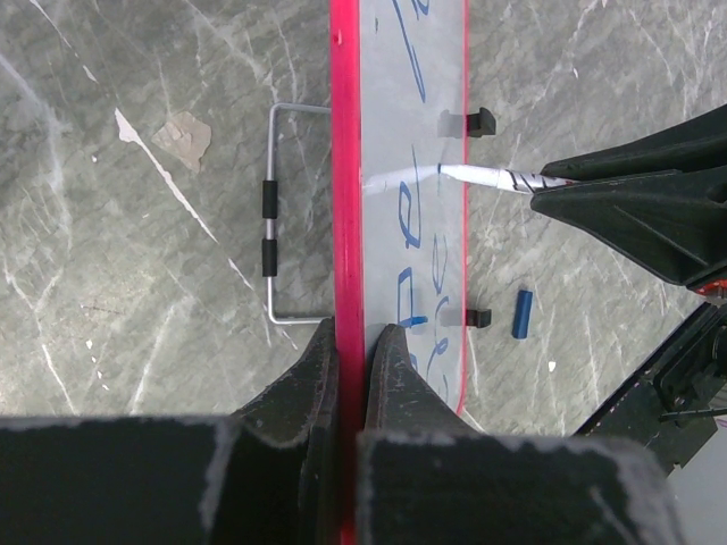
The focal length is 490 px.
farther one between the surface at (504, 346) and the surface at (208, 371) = The surface at (504, 346).
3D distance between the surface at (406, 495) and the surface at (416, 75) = 17 centimeters.
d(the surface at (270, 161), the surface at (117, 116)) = 10 centimeters.
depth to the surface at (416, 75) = 18 centimeters.
